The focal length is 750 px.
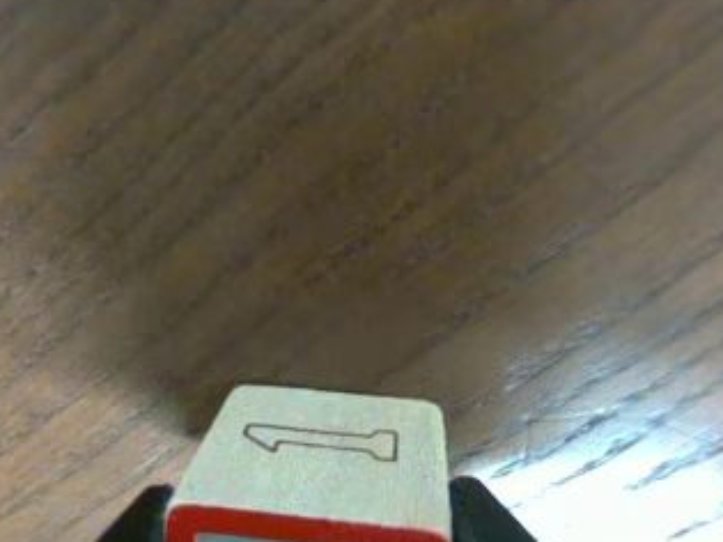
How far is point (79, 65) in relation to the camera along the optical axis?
0.096 m

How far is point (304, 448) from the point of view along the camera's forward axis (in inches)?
3.48

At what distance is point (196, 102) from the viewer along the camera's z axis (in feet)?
0.316

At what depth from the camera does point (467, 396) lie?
0.103m

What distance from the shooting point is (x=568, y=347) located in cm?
10.0

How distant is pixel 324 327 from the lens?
0.337 ft

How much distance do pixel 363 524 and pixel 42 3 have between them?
0.251ft

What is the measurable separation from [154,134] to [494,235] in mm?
47

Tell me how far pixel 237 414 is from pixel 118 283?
0.026 metres

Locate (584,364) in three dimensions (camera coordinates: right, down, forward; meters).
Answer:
(0.029, 0.012, 0.100)

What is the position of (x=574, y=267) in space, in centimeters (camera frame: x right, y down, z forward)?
(2.7, 0.0, 9.7)

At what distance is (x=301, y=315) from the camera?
10.3 cm

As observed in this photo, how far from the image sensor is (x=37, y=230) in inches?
4.05

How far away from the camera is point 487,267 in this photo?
0.098 metres

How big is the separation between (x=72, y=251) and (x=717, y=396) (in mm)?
89

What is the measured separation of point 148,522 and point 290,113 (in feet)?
0.172

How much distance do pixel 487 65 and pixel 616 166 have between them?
0.066 feet

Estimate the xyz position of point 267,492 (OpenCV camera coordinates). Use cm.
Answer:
(-1.0, 2.4, 7.9)
